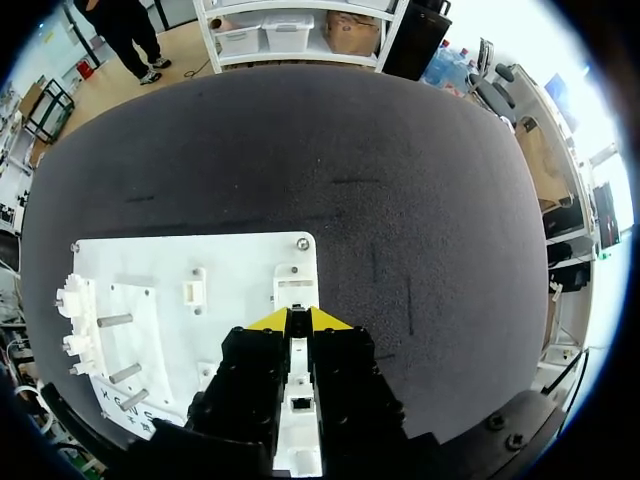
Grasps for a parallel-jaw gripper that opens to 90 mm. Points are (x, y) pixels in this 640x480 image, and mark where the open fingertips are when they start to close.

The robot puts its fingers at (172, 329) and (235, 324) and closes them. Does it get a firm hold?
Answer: No

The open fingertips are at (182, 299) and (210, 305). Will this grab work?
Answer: Yes

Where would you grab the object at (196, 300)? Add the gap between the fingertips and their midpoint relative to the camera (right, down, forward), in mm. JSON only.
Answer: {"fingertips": [[178, 291], [215, 294]], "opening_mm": 34, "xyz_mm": [-86, 46, 142]}

